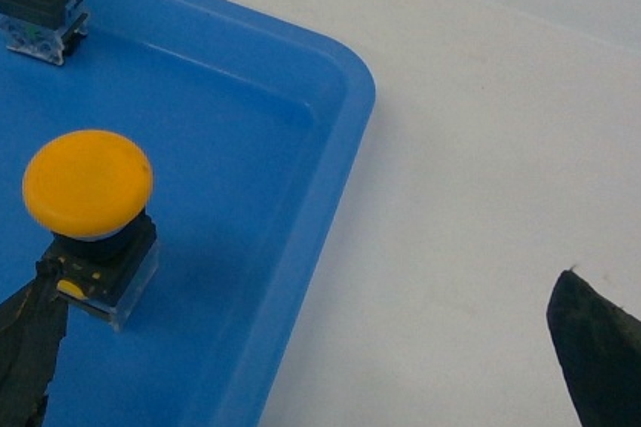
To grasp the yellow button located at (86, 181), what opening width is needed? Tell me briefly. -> 3.7 cm, roughly.
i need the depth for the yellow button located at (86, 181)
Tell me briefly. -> That's 17.5 cm.
